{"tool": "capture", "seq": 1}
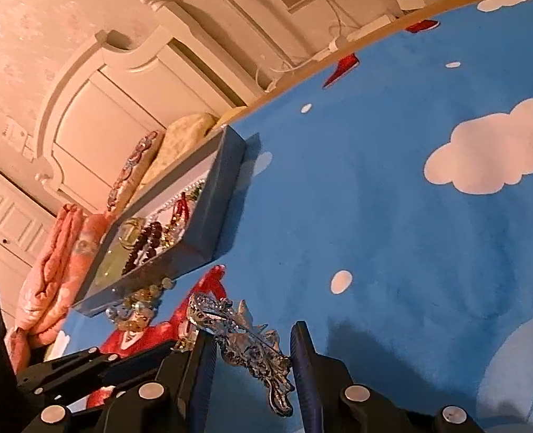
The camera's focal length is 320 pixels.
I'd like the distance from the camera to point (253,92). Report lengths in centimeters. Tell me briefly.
111.7 cm or so.

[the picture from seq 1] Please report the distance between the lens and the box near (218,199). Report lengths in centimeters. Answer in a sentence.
The depth is 29.0 cm.

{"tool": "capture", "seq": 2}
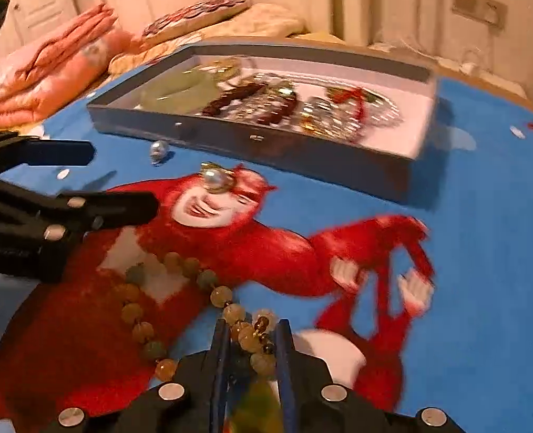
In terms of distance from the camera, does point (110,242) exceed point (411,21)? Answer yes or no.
no

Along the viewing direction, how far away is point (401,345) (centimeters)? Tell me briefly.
11.9 cm, roughly.

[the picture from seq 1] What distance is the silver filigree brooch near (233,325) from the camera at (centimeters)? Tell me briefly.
Estimated at 11.7 cm.

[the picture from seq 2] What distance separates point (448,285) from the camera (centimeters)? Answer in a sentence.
It's roughly 13.6 cm from the lens.

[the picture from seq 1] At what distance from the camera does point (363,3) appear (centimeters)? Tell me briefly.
Depth: 82.6 cm.

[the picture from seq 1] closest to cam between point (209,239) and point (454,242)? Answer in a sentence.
Point (454,242) sits closer.

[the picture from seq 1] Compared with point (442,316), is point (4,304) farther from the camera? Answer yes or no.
yes

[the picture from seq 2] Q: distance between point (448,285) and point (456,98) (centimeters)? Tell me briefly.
approx 23.1 cm

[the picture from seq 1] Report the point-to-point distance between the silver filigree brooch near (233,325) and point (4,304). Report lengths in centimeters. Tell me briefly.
Approximately 249.0 cm.

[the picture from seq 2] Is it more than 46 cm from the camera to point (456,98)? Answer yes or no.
no

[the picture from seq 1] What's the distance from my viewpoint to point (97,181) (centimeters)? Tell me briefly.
169.7 cm from the camera.

